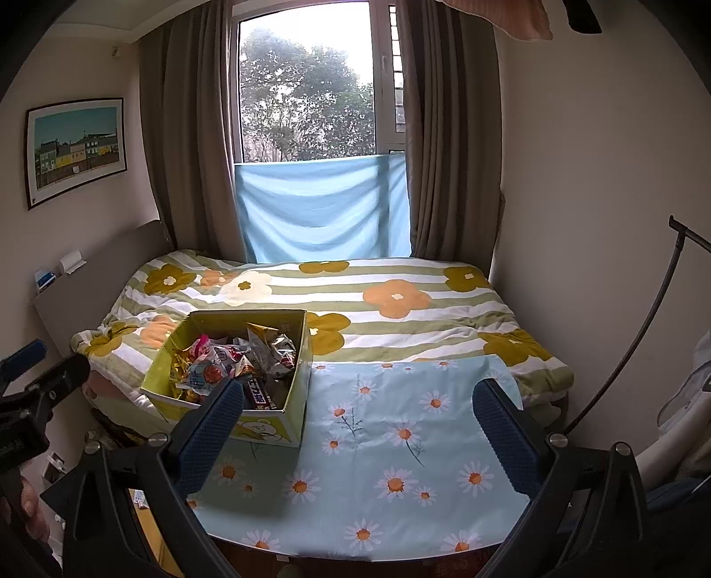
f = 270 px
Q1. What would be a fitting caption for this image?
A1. A box of wrapped packs waits on a daisy cloth beside a flowery bed.

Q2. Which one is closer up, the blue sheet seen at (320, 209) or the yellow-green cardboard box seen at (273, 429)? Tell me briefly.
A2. Should be the yellow-green cardboard box.

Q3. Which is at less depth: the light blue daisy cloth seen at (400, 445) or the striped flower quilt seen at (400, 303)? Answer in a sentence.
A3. That's the light blue daisy cloth.

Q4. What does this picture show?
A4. It shows a bedroom where a box full of wrapped packs sits on a daisy-patterned cloth in front of a bed, with dark gripper jaws in the foreground.

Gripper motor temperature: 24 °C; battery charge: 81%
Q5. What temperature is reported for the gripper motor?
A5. 24 °C

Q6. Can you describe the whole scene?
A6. A bed with a striped, flowered cover stands beneath a window with brown curtains, and trees can be seen outside. In front of it, a yellow-green box of shiny wrapped packs rests on a light blue cloth printed with daisies. A framed picture hangs on the left wall, and dark gripper parts reach in from the bottom of the view.

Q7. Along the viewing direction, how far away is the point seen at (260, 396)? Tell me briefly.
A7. Somewhere near 0.40 m.

